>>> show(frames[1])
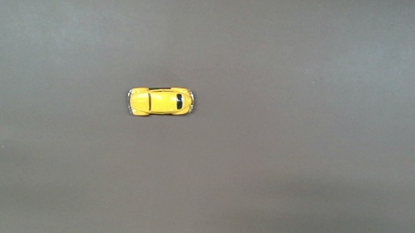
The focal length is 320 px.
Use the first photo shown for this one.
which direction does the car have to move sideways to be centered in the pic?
right

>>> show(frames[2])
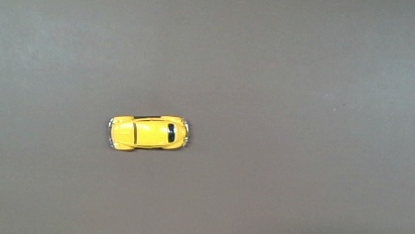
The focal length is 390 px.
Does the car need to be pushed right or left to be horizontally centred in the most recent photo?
right

